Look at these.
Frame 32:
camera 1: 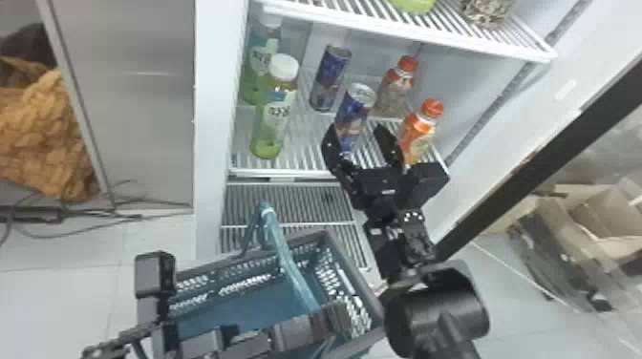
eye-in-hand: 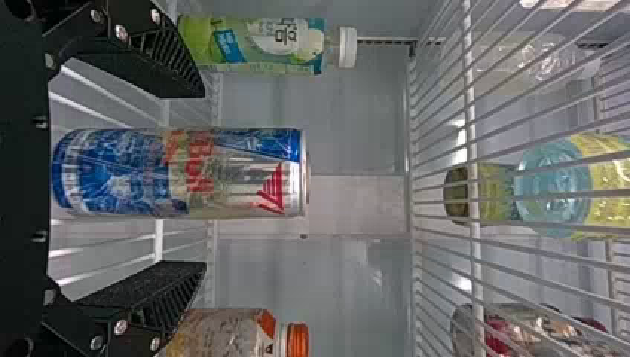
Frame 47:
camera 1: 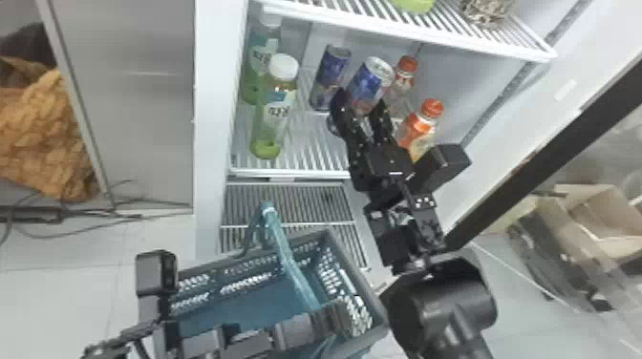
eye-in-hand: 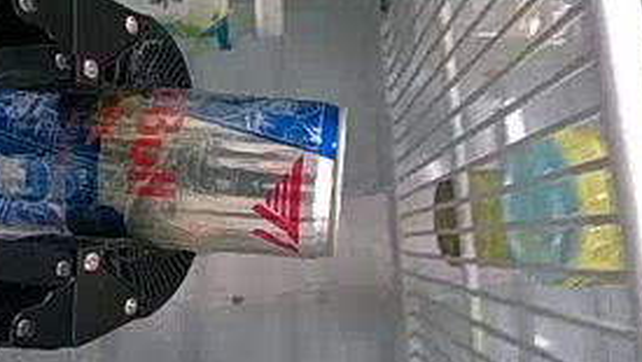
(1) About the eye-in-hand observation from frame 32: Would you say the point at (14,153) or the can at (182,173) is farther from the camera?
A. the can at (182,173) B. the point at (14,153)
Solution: A
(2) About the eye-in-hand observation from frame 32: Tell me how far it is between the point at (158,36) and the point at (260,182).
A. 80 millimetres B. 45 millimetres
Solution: A
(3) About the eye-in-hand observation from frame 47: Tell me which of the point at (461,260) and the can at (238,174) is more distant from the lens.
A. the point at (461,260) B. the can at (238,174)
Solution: A
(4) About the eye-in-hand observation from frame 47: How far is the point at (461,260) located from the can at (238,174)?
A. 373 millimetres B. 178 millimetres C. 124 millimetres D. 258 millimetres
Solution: B
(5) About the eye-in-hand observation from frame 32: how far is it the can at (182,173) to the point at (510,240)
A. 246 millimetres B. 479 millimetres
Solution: B
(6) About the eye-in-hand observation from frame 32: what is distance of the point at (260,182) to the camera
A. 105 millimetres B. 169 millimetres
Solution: B
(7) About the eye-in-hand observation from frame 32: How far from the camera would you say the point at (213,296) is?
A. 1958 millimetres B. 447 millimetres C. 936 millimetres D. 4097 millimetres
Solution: B
